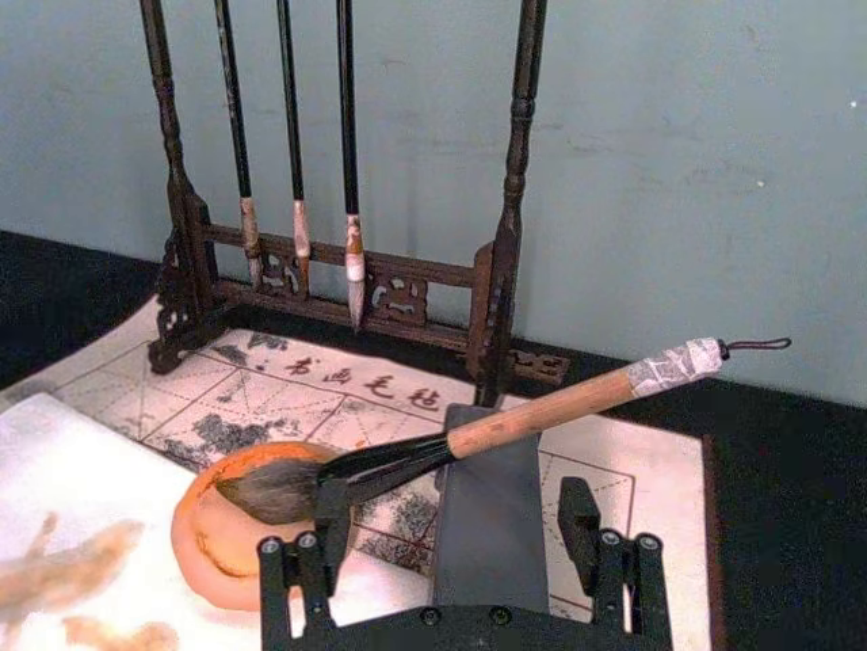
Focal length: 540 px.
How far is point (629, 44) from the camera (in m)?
0.353
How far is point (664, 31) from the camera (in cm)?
34.3
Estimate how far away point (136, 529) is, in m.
0.280
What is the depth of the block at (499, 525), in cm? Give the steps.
Actual size ≈ 4.4 cm
Opposite edges: (436, 528), (542, 524)
Apparent size = √((542 - 436)² + (528 - 524)²) = 106 px
Distance from the camera = focal length × actual size / apparent size = 540 × 4.4 / 106 = 22.4 cm
